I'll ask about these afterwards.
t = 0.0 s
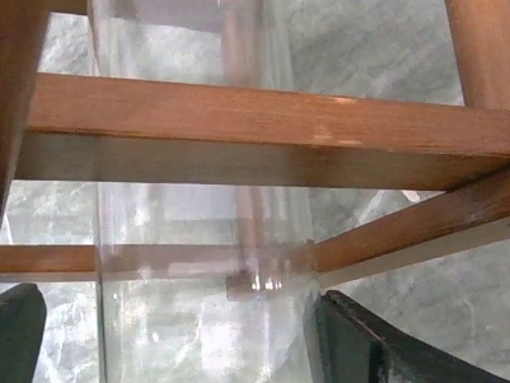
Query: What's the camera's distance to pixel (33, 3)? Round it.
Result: 4 centimeters
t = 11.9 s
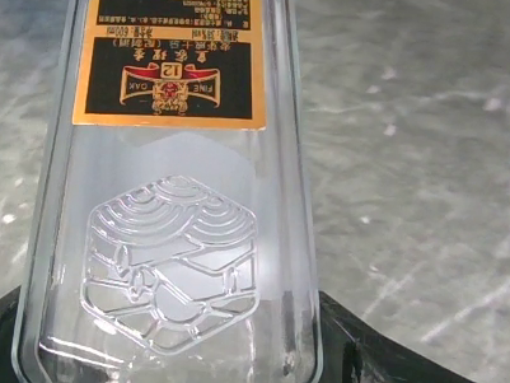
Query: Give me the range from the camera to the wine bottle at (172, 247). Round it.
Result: 12 centimeters
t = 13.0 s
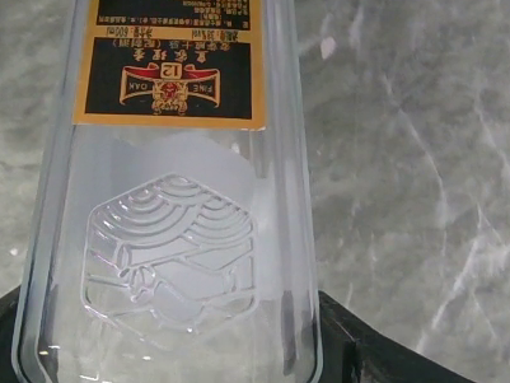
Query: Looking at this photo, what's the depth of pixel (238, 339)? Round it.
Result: 11 centimeters
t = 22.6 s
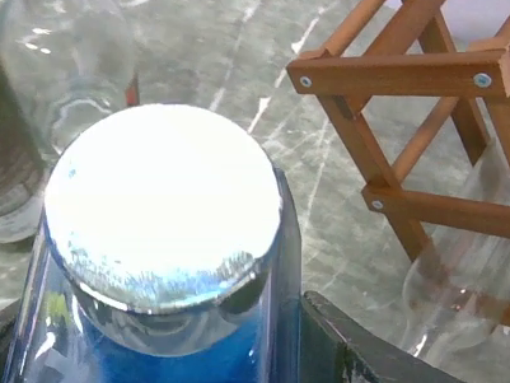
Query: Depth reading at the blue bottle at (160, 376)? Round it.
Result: 10 centimeters
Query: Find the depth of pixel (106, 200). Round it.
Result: 9 centimeters
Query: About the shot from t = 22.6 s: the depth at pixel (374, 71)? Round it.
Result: 30 centimeters
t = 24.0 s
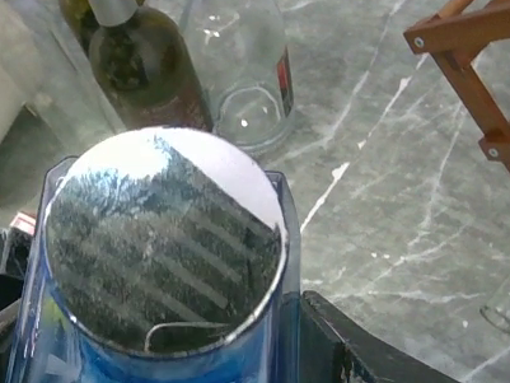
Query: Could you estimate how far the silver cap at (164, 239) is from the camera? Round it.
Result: 9 centimeters
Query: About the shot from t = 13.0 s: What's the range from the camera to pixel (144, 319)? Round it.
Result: 11 centimeters
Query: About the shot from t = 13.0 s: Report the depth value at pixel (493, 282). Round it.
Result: 30 centimeters
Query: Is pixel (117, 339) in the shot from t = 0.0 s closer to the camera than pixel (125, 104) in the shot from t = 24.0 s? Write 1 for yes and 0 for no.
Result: 1
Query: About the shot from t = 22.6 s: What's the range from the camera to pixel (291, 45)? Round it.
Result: 54 centimeters
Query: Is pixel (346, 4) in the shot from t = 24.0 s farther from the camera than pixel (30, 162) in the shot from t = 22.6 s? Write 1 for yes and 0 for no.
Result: 1
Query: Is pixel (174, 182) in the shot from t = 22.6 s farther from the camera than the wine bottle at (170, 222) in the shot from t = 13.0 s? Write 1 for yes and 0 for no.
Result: 0
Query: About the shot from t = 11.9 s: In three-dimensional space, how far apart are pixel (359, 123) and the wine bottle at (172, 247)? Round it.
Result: 32 centimeters
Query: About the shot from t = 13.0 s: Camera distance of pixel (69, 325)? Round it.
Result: 11 centimeters
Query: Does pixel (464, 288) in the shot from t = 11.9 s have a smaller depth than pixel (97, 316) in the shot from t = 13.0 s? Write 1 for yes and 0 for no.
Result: 0
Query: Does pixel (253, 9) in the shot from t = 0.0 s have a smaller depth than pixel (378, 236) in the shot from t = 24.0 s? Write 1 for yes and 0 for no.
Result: 1
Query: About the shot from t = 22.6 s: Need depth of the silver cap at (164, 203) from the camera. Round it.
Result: 9 centimeters
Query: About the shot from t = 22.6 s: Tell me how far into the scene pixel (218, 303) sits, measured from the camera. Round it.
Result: 9 centimeters
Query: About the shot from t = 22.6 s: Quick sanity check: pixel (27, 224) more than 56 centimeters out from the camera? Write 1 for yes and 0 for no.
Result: 0
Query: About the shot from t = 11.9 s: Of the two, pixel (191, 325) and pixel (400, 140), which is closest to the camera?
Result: pixel (191, 325)
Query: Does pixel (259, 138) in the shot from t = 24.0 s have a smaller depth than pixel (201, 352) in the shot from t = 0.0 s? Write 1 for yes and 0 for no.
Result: 0
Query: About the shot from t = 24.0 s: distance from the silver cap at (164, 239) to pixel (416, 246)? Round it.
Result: 44 centimeters
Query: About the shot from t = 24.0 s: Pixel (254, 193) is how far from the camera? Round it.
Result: 10 centimeters
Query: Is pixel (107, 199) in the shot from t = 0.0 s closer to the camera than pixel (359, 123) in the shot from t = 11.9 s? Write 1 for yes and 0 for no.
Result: 1
